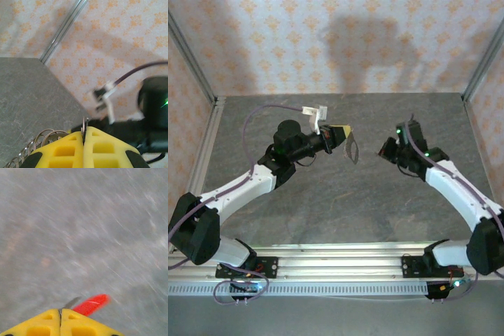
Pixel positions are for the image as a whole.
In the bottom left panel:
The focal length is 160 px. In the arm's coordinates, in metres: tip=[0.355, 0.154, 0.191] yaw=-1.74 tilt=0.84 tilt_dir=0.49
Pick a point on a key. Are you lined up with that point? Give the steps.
Key: at (92, 304)
Going straight down, the gripper lands at: (127, 297)
Error right in the image ≈ -0.056 m
Error up in the image ≈ -0.014 m
Image right, in the arm's axes = (cos(yaw), sin(yaw)) = (cos(-1.74), sin(-1.74)) = (-0.168, -0.986)
Image up, in the arm's axes = (-sin(yaw), cos(yaw)) = (0.986, -0.168)
Move = error right × image right + error up × image up = -0.056 × (-0.168, -0.986) + (-0.014) × (0.986, -0.168) = (-0.004, 0.058) m
Goal = tip + move = (0.355, 0.154) + (-0.004, 0.058) = (0.351, 0.212) m
Distance to move = √((-0.004)² + 0.058²) = 0.058 m
Lined up (within 0.02 m)? 0.058 ≥ 0.02, so no
